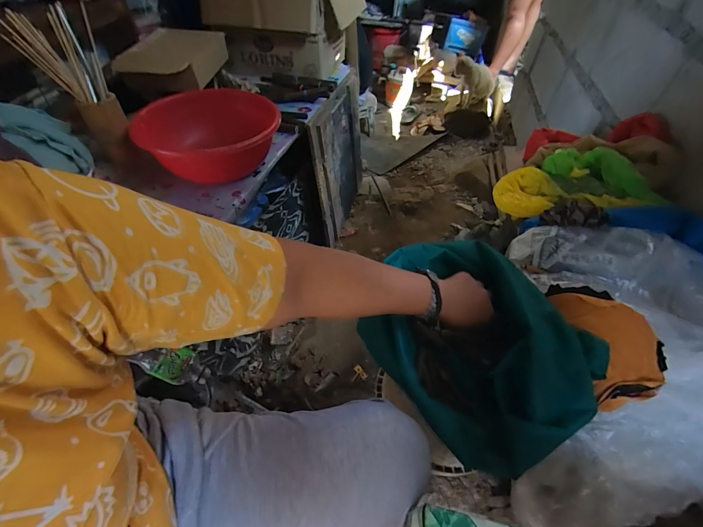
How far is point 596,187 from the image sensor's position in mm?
689

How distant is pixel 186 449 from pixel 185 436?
15 mm

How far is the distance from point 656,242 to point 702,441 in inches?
12.22

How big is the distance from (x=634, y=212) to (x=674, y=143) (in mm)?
196

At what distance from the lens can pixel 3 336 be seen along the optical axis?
0.15m

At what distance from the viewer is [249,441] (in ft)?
1.21

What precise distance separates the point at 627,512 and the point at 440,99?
2.32 meters

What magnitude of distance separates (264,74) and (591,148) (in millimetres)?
1015

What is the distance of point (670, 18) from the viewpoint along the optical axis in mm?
767

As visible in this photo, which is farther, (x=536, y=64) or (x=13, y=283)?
(x=536, y=64)

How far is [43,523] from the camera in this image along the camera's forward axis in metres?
0.17

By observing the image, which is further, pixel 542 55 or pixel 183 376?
pixel 542 55

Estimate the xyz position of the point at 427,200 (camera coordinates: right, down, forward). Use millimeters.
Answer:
(311, -256, 1321)

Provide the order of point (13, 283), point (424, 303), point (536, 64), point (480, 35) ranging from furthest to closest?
point (480, 35), point (536, 64), point (424, 303), point (13, 283)

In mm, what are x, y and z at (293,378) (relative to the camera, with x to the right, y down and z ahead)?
(-157, 310, 870)

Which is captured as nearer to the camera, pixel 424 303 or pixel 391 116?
pixel 424 303

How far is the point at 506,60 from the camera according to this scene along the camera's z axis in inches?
78.94

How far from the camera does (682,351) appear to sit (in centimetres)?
47.1

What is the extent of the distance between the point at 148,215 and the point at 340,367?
72.9 cm

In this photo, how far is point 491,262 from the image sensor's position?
0.55m

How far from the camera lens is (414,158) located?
175.4 centimetres

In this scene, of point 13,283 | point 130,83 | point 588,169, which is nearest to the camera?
point 13,283

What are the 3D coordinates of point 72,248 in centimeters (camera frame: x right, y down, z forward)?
(-14.3, -0.8, 16.6)
